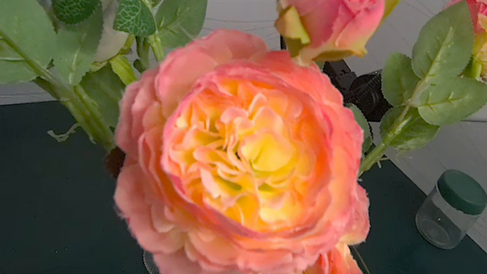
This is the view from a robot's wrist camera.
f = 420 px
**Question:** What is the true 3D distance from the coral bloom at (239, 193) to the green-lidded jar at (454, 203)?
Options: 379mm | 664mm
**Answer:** 664mm

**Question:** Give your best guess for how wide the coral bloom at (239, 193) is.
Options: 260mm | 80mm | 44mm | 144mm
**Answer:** 80mm

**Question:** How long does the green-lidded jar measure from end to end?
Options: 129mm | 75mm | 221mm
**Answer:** 129mm

